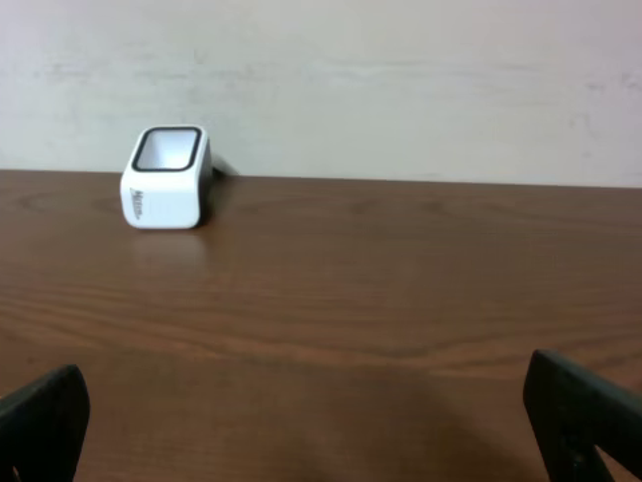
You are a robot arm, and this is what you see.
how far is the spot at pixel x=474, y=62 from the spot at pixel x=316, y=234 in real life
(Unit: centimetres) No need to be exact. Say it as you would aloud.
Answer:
Twenty-eight centimetres
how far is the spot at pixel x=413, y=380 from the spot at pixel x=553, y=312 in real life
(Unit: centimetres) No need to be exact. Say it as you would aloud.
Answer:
Fifteen centimetres
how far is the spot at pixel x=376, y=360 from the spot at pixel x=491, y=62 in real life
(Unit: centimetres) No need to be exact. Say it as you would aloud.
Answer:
Forty centimetres
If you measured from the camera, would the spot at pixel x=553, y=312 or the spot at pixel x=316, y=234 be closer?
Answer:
The spot at pixel x=553, y=312
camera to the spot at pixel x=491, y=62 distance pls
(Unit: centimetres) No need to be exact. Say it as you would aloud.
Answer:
Fifty-two centimetres
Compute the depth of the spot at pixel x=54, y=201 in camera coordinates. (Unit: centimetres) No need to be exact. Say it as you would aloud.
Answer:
Fifty-five centimetres
